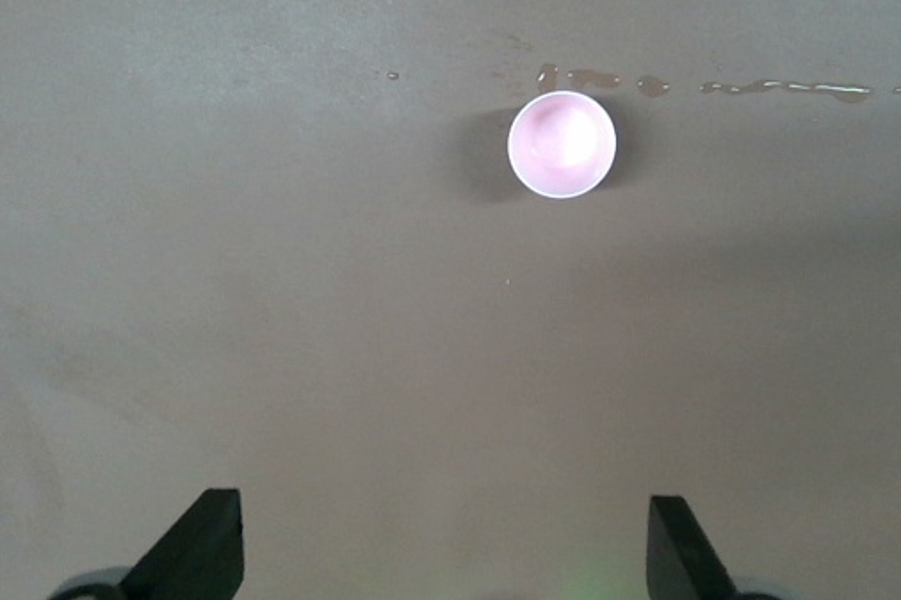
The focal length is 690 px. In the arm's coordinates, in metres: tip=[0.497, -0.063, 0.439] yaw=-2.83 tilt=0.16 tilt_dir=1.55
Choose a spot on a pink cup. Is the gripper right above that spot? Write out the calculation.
Pink cup: at (563, 143)
Going straight down, the gripper lands at: (504, 221)
Error right in the image ~ 0.050 m
Error up in the image ~ 0.067 m
Image right, in the arm's axes = (cos(yaw), sin(yaw)) = (cos(-2.83), sin(-2.83)) = (-0.952, -0.307)
Image up, in the arm's axes = (-sin(yaw), cos(yaw)) = (0.307, -0.952)
Move = error right * image right + error up * image up = 0.050 * (-0.952, -0.307) + 0.067 * (0.307, -0.952) = (-0.027, -0.079) m
New position = tip + move = (0.497, -0.063) + (-0.027, -0.079) = (0.470, -0.142) m
Length of the move = sqrt((-0.027)**2 + (-0.079)**2) = 0.083 m
Lined up (within 0.02 m)? 0.083 >= 0.02, so no
